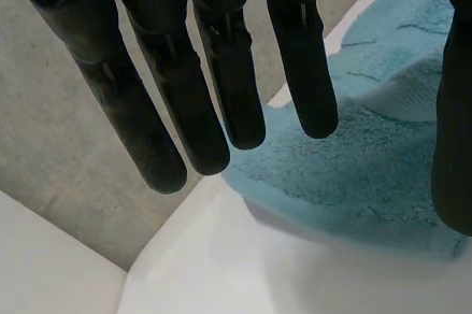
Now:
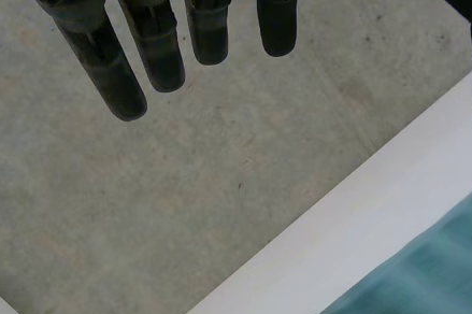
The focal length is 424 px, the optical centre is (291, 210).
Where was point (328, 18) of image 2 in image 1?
out of view
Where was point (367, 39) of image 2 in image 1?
out of view
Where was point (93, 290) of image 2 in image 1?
[93, 172]
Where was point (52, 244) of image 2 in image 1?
[37, 127]
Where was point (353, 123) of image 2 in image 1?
out of view
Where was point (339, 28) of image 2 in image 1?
out of view
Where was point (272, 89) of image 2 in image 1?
out of view
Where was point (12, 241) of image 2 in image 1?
out of view
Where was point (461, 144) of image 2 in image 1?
out of view
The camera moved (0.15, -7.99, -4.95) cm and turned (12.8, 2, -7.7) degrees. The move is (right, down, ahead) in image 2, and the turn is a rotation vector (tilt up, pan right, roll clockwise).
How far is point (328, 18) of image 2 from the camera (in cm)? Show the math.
Match in image 1: out of view, so can't triangulate
Depth ≈ 65.5 cm
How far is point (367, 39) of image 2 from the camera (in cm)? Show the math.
Match in image 1: out of view, so can't triangulate
Depth ≈ 67.3 cm
